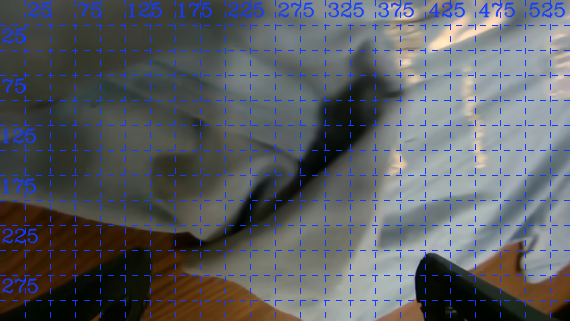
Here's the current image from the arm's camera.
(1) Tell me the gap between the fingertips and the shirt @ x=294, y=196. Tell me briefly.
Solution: My estimate: 6.9 centimetres.
